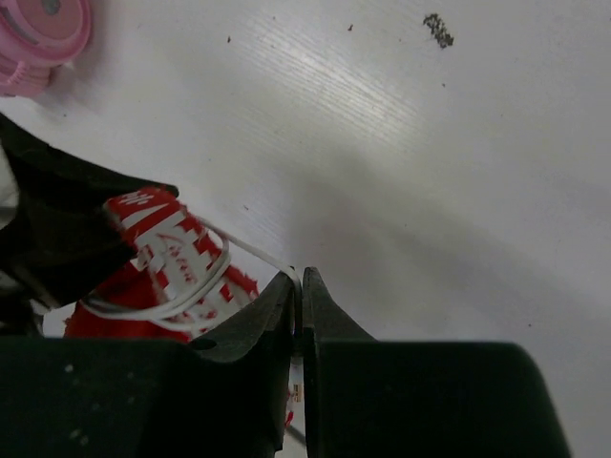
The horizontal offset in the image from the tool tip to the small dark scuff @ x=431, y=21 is 0.09 m to the right.
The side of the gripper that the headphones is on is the left.
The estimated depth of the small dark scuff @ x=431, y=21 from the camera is 0.28 m.
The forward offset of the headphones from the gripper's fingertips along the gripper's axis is 0.25 m.
